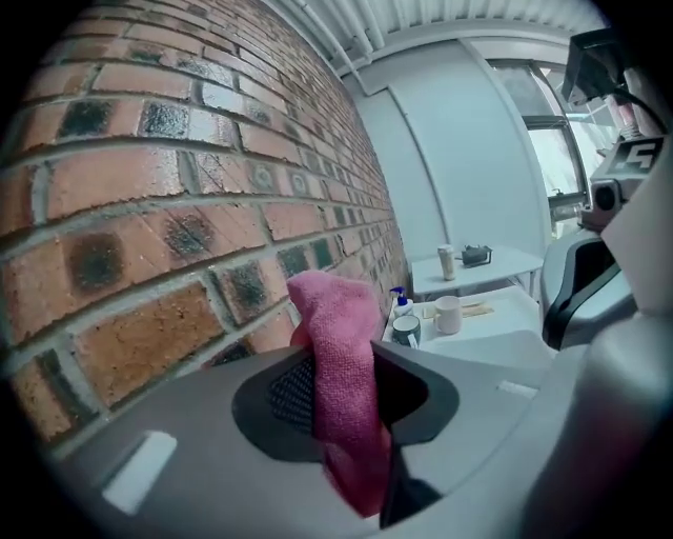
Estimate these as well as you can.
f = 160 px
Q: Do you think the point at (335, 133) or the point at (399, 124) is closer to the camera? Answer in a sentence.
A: Between the point at (335, 133) and the point at (399, 124), the lens is nearest to the point at (335, 133).
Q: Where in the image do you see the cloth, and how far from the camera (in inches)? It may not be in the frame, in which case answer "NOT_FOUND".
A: (343, 347), 3.0 in
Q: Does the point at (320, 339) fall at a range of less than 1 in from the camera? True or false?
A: False
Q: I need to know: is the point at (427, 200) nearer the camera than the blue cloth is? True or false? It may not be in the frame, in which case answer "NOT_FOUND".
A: NOT_FOUND
